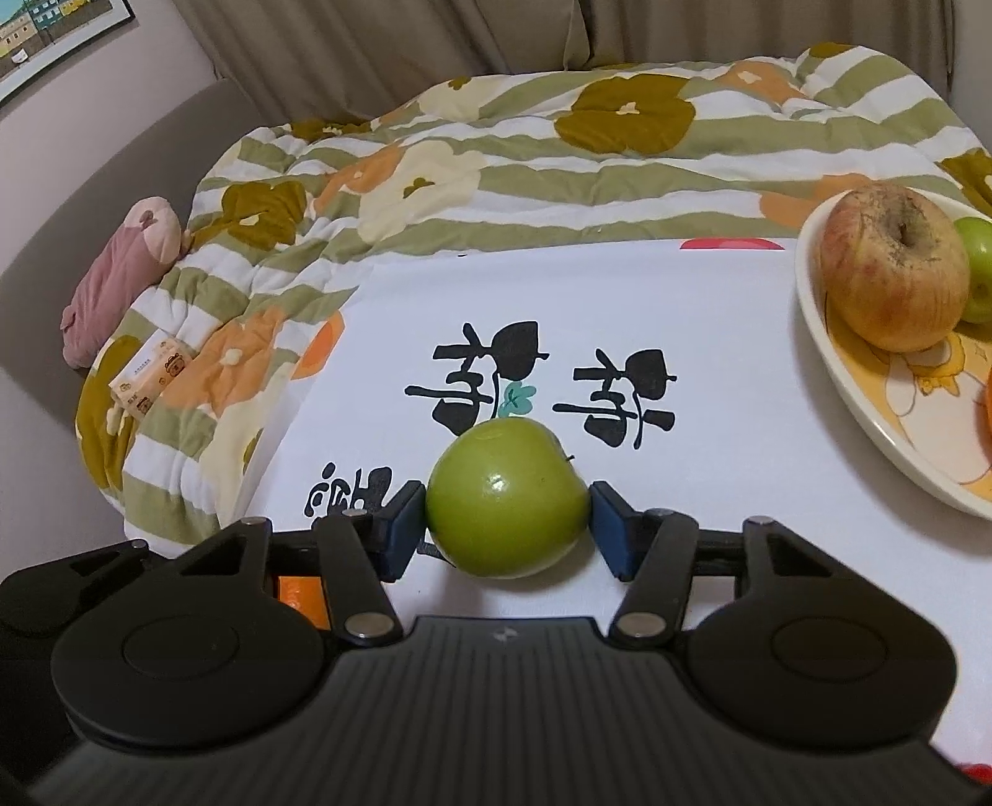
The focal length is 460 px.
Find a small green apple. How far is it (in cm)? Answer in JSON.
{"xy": [508, 502], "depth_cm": 12.2}
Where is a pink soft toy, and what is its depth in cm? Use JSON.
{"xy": [142, 250], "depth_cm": 69.3}
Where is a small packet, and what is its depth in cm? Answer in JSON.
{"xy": [160, 359], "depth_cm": 62.0}
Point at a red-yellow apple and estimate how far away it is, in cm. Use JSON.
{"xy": [876, 256], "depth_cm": 12.6}
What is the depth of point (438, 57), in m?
1.020
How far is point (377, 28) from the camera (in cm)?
96.8
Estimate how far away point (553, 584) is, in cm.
15.7
